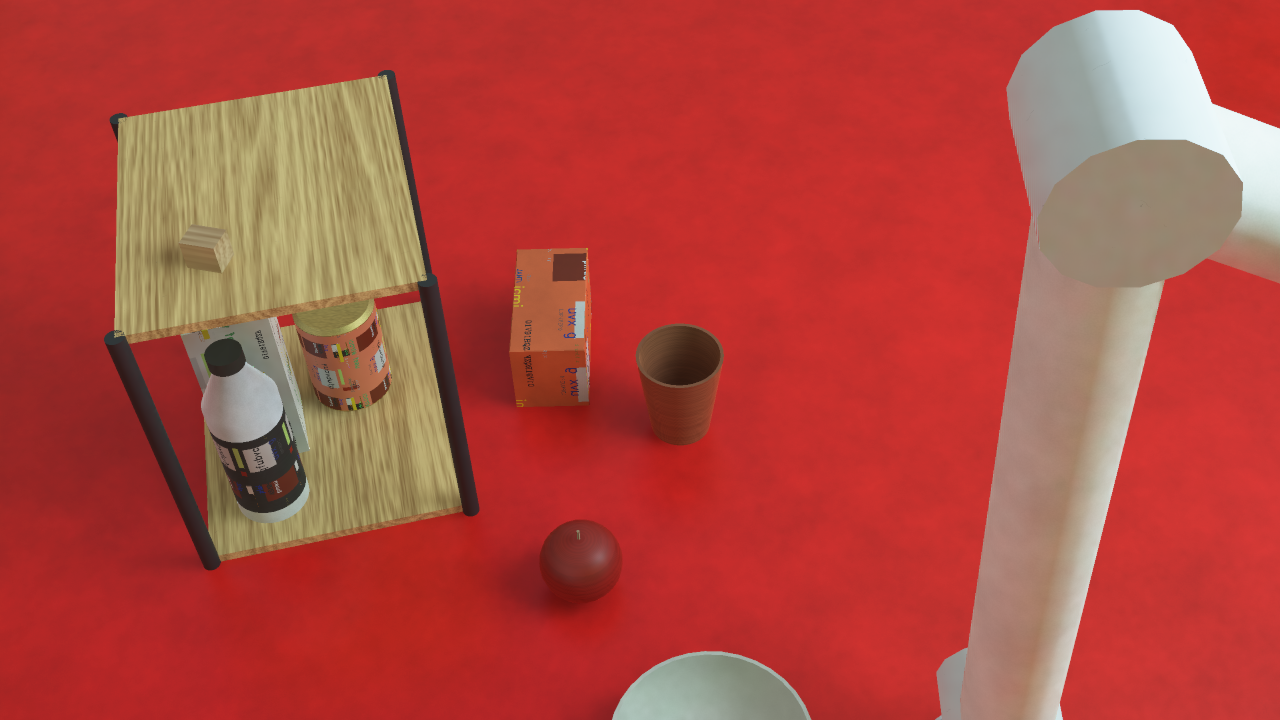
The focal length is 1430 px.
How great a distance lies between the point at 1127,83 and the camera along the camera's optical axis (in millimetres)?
593

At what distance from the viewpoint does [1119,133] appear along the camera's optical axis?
57.5cm

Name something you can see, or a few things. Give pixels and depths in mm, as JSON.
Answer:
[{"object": "bottle", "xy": [252, 436], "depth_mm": 1174}, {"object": "box", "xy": [551, 328], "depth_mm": 1314}]

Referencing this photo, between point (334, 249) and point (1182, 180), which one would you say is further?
point (334, 249)

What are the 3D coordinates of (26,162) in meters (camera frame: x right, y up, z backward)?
(-0.700, 0.225, -1.626)

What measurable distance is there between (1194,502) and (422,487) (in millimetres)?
683

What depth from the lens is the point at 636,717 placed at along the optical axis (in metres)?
1.10

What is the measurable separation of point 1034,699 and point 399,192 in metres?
0.61

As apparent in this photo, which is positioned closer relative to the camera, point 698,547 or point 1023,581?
point 1023,581

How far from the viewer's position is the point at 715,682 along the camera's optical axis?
112.0 centimetres

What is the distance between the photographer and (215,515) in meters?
1.26

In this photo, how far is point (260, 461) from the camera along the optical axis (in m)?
1.20

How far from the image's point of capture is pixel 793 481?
4.209 feet

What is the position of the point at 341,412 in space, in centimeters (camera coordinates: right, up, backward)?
(-28.1, -4.9, -134.3)

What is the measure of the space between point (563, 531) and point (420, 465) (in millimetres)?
187

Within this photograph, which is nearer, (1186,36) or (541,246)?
(541,246)

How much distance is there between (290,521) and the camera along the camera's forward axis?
49.52 inches

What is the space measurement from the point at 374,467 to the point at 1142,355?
77.9cm
